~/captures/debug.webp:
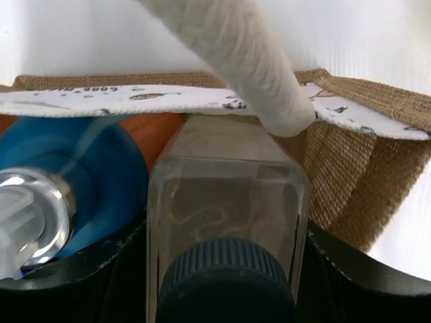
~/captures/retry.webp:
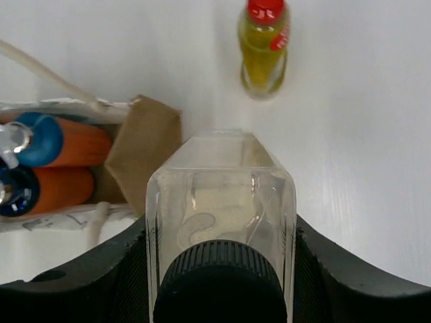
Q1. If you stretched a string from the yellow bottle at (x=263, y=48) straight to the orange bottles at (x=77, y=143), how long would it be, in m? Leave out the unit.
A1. 0.223

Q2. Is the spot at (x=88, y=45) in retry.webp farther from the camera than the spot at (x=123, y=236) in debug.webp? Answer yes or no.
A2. Yes

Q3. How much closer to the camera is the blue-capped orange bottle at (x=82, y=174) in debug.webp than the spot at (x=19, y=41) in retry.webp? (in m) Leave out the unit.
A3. 0.390

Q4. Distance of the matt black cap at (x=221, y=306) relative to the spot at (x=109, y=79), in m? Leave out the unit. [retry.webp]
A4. 0.447

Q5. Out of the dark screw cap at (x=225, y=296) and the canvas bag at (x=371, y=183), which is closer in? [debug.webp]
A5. dark screw cap

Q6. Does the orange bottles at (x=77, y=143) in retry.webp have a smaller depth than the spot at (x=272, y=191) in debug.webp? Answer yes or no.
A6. No

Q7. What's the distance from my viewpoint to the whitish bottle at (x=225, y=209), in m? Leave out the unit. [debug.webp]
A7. 0.100

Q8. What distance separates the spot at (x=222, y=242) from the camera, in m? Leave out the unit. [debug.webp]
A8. 0.092

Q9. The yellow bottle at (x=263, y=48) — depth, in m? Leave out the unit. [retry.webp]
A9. 0.301

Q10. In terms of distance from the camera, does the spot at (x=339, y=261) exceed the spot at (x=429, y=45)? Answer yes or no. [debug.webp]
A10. No

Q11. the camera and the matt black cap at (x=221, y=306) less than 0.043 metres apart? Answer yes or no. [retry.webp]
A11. No

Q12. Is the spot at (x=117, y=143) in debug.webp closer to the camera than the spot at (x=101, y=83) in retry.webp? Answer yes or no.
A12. Yes

